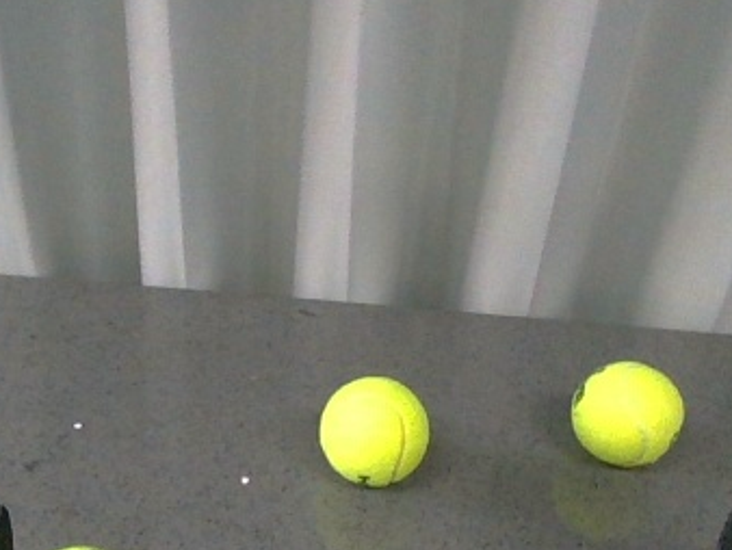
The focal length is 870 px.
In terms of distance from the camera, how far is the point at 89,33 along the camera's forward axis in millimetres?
660

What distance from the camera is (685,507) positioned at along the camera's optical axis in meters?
0.548

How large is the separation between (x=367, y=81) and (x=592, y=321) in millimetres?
288

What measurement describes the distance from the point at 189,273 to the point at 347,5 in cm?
25.1

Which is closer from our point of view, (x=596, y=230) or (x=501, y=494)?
(x=501, y=494)

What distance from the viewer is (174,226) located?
712 millimetres

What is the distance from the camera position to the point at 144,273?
74.6 centimetres

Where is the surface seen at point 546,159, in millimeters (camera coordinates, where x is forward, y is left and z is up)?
(695, -138, 88)

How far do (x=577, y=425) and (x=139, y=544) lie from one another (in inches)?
11.58

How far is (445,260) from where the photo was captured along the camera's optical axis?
2.485 feet

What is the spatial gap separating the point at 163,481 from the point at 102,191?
310 mm

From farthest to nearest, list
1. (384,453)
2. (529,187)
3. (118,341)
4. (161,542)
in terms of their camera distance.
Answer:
(529,187) > (118,341) > (384,453) > (161,542)

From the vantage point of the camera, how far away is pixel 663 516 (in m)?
0.538

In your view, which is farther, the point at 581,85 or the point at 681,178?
the point at 681,178

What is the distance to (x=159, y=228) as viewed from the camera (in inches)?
28.25

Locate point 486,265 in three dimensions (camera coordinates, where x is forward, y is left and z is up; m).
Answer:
(0.743, -0.099, 0.007)

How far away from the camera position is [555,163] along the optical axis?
69.3cm

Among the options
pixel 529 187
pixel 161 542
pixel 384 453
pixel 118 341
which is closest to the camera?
pixel 161 542

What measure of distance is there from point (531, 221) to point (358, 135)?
15.8 cm

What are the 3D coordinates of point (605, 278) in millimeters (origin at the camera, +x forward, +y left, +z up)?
(763, -202, -4)

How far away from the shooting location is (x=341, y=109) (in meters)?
0.677

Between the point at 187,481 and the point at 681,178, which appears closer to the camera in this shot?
the point at 187,481

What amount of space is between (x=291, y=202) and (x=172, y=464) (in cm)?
27.3
